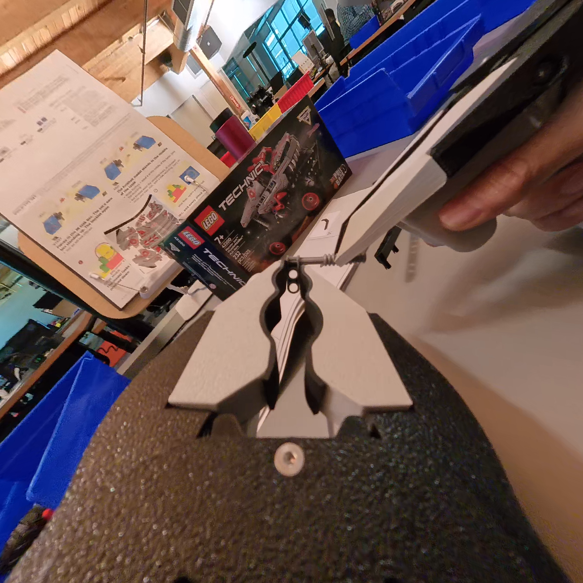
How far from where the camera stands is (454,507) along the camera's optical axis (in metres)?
0.044

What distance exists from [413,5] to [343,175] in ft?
10.997

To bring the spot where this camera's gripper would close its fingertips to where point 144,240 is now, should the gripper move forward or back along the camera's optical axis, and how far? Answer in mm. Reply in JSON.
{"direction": "forward", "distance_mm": 269}

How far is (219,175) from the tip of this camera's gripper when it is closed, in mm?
395

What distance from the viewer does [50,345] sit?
1419mm

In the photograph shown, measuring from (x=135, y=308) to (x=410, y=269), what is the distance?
16.64 inches

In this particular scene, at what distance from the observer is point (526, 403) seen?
118mm

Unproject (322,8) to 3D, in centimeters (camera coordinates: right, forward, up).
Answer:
(34.3, 274.9, 317.6)

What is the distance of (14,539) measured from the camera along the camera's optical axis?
0.816 ft

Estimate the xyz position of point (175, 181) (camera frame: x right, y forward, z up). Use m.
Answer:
(-0.211, 0.447, 0.202)

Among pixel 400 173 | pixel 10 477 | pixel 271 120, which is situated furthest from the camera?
pixel 271 120

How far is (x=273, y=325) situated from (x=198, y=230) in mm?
274

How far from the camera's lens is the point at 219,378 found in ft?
0.232

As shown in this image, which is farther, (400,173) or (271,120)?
(271,120)

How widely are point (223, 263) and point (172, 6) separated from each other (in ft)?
20.836

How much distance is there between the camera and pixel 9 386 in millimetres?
1560

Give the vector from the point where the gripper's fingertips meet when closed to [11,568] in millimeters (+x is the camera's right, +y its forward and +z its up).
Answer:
(-279, 92, -291)

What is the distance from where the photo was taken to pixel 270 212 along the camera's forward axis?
0.379 meters

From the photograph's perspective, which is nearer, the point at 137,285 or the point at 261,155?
the point at 261,155

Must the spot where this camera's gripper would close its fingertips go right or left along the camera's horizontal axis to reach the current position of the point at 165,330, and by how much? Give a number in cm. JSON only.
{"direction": "left", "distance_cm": 28.1}

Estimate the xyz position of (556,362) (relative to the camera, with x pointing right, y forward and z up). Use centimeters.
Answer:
(13.1, 12.0, -3.5)

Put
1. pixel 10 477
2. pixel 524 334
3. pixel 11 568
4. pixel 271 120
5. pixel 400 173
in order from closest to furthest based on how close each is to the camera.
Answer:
pixel 400 173
pixel 524 334
pixel 11 568
pixel 10 477
pixel 271 120

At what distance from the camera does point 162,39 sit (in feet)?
16.347

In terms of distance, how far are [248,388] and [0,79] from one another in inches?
238.89

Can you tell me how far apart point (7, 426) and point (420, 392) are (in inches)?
90.74

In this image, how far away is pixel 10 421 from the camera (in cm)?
143.8

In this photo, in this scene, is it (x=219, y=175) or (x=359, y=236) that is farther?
(x=219, y=175)
